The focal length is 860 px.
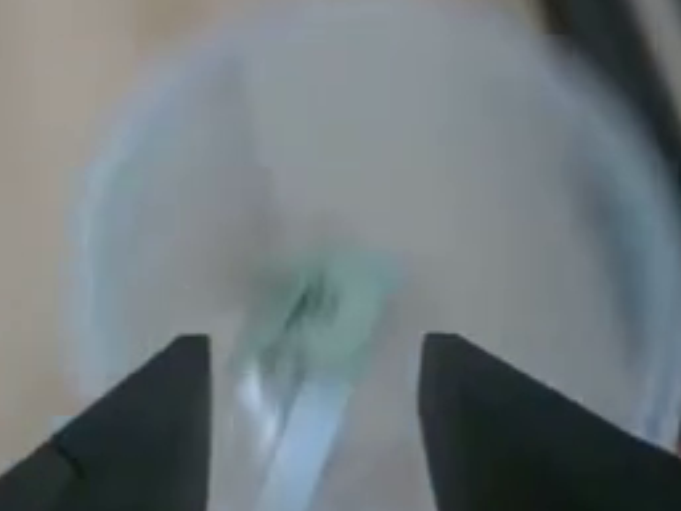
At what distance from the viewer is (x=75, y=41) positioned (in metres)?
0.236

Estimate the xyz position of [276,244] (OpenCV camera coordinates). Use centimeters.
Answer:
(-1.7, -0.3, 23.0)

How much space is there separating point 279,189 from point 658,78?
11.6 cm

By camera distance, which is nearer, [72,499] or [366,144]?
[72,499]

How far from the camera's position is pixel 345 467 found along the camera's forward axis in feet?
0.722

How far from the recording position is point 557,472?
0.075 metres

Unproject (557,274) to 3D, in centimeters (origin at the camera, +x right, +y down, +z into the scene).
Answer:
(5.9, 0.5, 24.8)

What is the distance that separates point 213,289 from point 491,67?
0.355ft

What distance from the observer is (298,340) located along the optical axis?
0.735 ft

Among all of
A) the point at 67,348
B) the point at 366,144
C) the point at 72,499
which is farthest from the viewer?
the point at 366,144

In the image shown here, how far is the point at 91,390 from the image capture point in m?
0.211

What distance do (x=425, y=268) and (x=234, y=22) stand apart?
0.089 metres

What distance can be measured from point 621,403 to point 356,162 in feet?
0.311

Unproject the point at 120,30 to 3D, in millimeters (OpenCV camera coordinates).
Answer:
(-62, -64, 240)

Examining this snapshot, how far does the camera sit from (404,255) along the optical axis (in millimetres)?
239

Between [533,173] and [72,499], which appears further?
[533,173]

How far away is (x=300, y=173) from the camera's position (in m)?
0.238

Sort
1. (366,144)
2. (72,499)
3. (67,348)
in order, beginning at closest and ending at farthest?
(72,499) → (67,348) → (366,144)

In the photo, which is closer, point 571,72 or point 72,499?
point 72,499

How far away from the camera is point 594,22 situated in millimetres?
261

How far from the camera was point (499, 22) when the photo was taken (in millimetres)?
268

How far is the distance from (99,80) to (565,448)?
18.9 cm

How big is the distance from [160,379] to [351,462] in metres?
0.137
